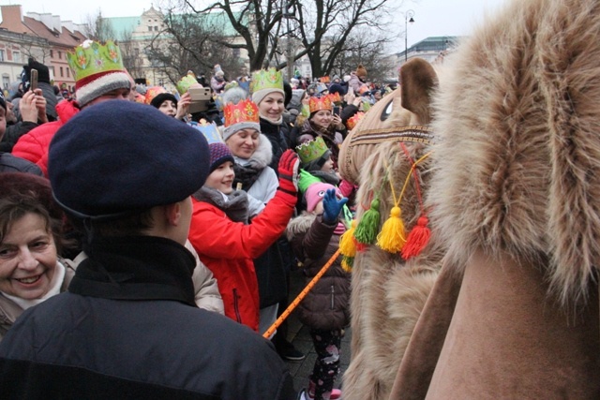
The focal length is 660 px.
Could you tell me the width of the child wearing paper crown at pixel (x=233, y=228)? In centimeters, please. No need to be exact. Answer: 37 centimeters
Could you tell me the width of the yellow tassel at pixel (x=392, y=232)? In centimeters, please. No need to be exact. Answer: 7 centimeters
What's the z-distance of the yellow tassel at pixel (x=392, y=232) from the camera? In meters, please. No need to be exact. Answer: 1.80 meters
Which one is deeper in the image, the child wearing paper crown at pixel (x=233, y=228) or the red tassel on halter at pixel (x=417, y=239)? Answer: The child wearing paper crown
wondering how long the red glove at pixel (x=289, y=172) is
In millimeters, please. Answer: 167 millimeters
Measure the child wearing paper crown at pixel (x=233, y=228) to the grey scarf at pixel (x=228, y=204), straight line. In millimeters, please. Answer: 126 millimeters
